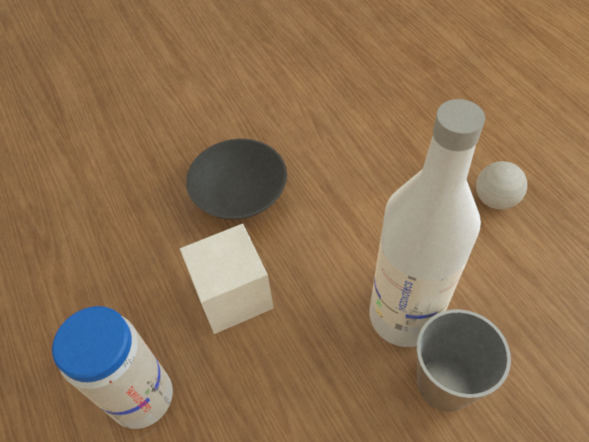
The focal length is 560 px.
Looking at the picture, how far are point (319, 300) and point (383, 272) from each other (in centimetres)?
13.9

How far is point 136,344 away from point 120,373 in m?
0.026

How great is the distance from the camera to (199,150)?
0.749 meters

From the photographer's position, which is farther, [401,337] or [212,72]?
[212,72]

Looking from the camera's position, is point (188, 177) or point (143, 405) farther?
point (188, 177)

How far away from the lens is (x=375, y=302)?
0.556 m

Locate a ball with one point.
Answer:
(501, 185)

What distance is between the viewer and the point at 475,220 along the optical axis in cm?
43.3

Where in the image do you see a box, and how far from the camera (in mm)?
[228,278], 549 mm

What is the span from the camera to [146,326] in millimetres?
611

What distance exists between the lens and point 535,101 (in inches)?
30.41

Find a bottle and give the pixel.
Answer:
(428, 230)

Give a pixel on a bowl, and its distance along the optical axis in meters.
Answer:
(236, 178), 0.715 meters

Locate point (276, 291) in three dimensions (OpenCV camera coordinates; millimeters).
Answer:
(-20, 79, 627)

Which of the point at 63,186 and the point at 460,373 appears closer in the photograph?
the point at 460,373

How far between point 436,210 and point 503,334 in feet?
0.818

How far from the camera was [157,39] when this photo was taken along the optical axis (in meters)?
0.883

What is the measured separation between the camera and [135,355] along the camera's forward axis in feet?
1.487

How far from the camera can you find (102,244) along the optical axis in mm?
673

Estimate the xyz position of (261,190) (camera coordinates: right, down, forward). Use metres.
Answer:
(-0.042, -0.038, 0.702)

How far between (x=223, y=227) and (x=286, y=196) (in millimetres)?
89
